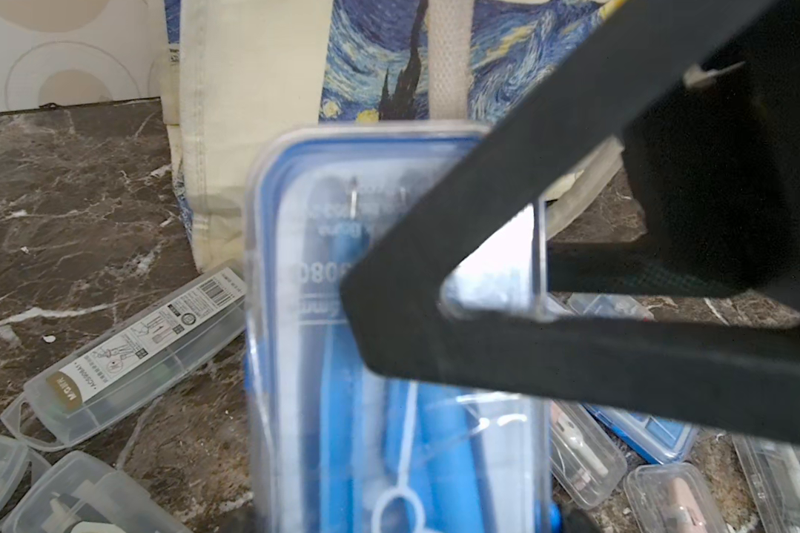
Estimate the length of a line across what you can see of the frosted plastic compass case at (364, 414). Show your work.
Physical size ~ 4.6 cm
Edge pixels: (253, 419), (542, 408)
Size in the image = sqrt((542 - 253)**2 + (419 - 408)**2) = 289 px
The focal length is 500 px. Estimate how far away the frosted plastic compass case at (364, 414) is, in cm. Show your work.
Depth = focal length * physical size / size in the image = 500 * 4.6 / 289 = 8.0 cm
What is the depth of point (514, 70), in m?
0.28
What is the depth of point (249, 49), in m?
0.22
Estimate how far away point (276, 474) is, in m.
0.08
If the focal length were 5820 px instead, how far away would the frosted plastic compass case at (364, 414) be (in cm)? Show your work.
Depth = focal length * physical size / size in the image = 5820 * 4.6 / 289 = 92.6 cm
